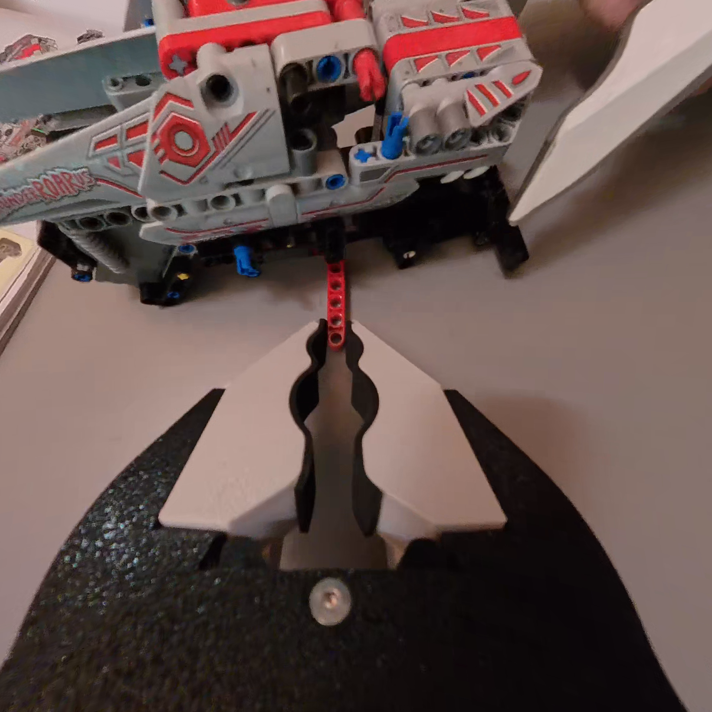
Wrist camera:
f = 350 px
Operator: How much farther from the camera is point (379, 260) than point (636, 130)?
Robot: 6.4 centimetres
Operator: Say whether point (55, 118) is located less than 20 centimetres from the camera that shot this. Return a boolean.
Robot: true
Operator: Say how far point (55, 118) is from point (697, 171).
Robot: 25.2 centimetres
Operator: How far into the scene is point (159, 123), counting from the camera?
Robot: 7.6 centimetres
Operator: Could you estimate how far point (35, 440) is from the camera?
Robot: 14.4 centimetres
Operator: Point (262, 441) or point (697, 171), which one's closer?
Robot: point (262, 441)
